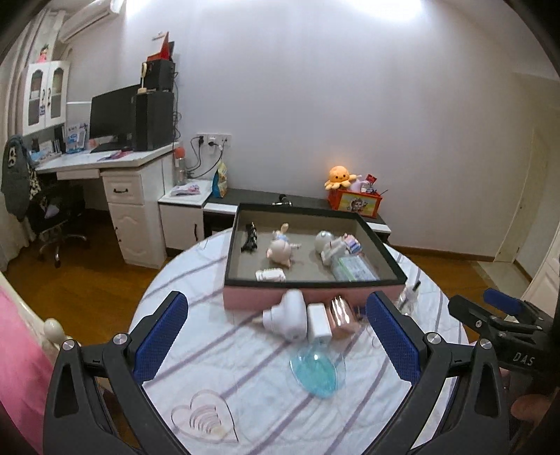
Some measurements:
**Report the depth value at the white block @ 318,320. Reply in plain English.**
I'd estimate 0.25m.

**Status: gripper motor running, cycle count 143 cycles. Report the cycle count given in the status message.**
The cycle count is 143 cycles.

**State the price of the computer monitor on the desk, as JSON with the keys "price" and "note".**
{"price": null, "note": "The price can't be told from the photo."}

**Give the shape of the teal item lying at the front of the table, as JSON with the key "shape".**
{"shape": "round"}

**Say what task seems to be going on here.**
Small items seem to be getting sorted or moved between the table and an open container using a gripper.

